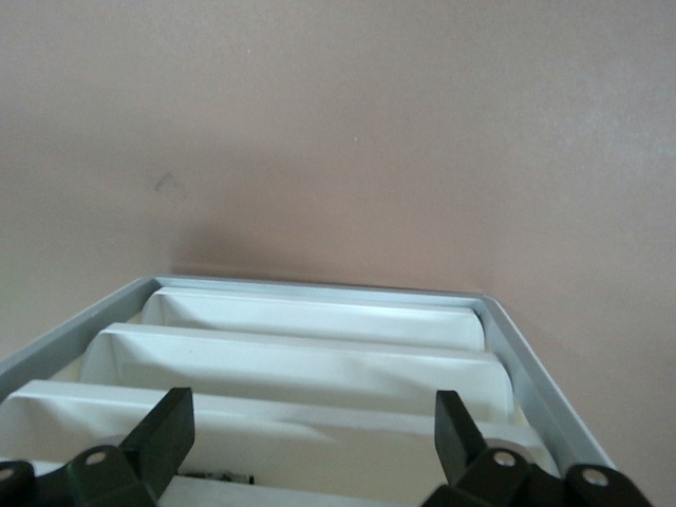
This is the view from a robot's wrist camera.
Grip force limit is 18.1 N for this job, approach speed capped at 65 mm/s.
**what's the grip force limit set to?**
18.1 N

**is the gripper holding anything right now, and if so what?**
No, there's nothing held between the fingers.

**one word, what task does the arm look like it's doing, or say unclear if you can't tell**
Unclear

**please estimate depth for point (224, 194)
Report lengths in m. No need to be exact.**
0.32 m.

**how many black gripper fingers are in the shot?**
There are two black gripper fingers.

